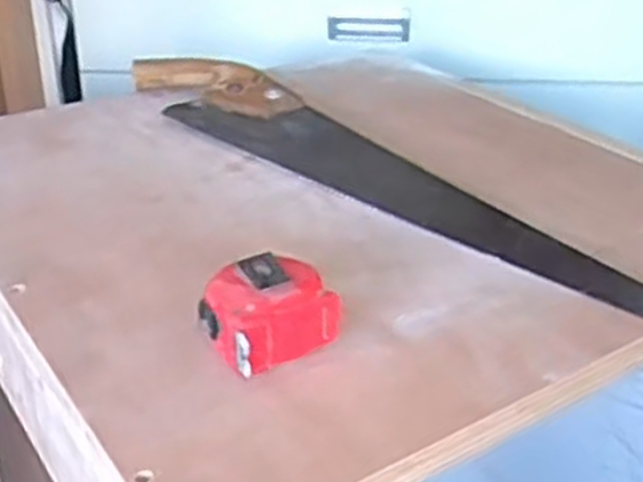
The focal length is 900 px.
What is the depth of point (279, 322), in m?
0.461
